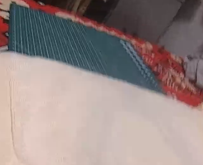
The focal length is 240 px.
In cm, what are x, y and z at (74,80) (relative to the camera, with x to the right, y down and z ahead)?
(-3.4, -0.2, 29.3)

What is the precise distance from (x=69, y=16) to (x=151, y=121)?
32.4 centimetres

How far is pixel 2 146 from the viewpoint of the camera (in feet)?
0.55

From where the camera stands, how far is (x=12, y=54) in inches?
10.77

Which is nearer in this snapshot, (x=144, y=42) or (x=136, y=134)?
(x=136, y=134)

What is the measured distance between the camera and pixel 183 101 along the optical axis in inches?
19.32

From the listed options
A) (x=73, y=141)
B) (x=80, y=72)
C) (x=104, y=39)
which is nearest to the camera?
(x=73, y=141)

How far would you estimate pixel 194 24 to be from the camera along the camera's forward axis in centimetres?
173.7

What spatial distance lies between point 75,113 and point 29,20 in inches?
9.49

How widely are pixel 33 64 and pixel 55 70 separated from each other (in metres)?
0.03

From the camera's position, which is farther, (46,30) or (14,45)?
(46,30)

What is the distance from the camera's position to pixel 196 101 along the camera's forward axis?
0.54 meters

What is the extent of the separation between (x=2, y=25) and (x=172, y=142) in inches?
12.38

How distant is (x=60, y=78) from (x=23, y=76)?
4.8cm

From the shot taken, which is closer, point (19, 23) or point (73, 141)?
point (73, 141)

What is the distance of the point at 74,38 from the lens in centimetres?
44.0

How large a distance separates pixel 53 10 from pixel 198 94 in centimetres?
40.9

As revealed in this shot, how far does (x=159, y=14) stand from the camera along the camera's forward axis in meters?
1.81

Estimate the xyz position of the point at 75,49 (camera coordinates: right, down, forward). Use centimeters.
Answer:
(-4.3, -5.7, 40.3)

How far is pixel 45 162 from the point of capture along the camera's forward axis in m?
0.18

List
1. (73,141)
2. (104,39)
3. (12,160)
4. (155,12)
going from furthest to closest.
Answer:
(155,12), (104,39), (73,141), (12,160)

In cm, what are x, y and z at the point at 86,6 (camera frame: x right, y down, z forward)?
(-9.7, -59.2, 175.2)

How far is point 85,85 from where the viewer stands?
297 millimetres
